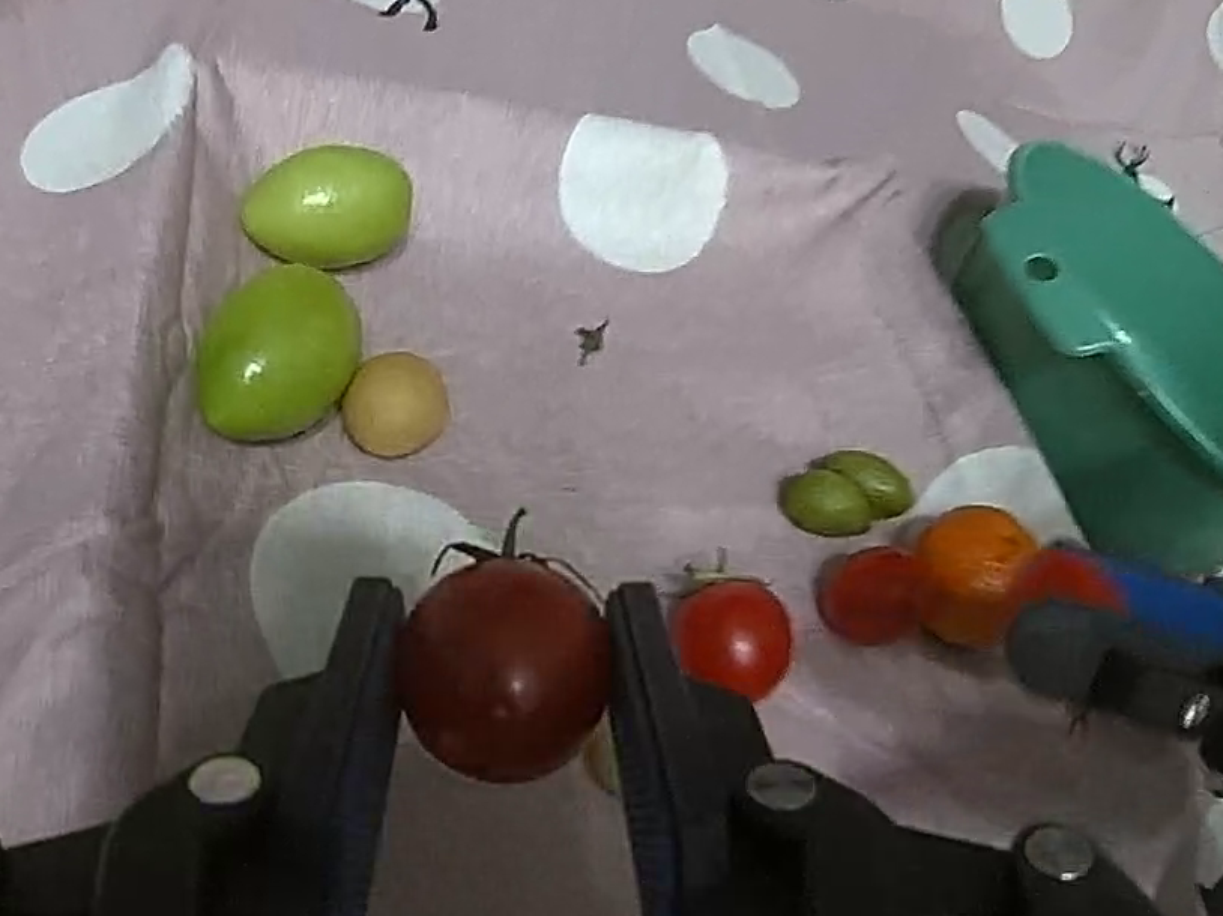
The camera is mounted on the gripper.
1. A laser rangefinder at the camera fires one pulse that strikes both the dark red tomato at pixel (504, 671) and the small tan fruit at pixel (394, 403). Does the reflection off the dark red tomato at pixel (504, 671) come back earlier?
Yes
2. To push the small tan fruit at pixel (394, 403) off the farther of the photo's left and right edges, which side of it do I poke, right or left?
Left
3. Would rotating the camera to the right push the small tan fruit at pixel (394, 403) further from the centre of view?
Yes
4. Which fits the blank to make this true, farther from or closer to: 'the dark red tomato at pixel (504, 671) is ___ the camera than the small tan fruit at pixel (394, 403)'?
Closer to
